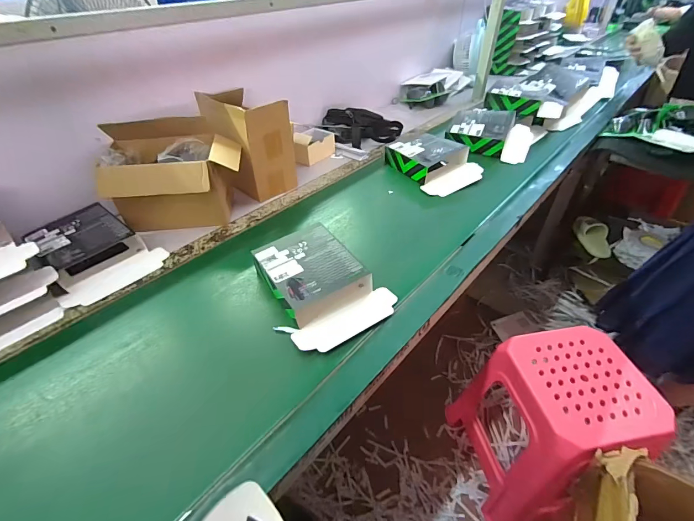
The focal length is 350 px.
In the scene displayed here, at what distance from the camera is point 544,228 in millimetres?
1697

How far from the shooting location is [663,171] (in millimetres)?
1224

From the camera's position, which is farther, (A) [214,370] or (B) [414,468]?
(B) [414,468]

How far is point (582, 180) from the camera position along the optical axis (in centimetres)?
151.3

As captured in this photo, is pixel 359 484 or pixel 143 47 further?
pixel 143 47

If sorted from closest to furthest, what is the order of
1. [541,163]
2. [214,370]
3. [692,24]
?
[214,370] → [541,163] → [692,24]

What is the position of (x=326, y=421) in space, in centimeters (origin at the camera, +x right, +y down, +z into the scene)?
(-2.8, 22.3, 49.0)

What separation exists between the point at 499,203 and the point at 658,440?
0.615 m

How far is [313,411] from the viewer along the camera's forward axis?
1.641ft

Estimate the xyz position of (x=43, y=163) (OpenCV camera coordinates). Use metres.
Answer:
(-0.973, -0.310, 1.131)

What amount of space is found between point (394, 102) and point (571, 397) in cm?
130.2

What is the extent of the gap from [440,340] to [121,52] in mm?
1613

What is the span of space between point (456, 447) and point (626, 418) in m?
0.561

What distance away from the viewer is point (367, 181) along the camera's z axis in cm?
100.8

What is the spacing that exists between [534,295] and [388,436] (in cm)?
101.7

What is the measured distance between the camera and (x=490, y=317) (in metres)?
1.624

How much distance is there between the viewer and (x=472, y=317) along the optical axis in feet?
5.175

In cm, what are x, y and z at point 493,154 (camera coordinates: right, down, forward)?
(46.4, -33.7, 111.8)

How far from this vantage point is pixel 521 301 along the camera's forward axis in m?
1.744

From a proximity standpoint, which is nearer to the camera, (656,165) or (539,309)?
(656,165)

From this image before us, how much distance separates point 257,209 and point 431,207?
0.448 meters

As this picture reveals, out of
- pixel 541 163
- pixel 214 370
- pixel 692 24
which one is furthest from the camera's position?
pixel 692 24

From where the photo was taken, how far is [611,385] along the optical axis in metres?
0.843
